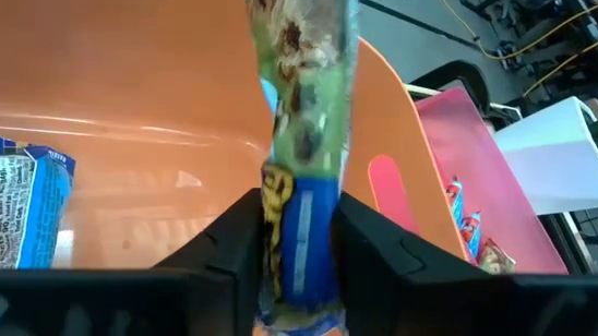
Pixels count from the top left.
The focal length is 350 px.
hand-cam up/down offset from the gripper's centerline to the granola bar seen at column 300, row 86 (mm; positive means up)	40
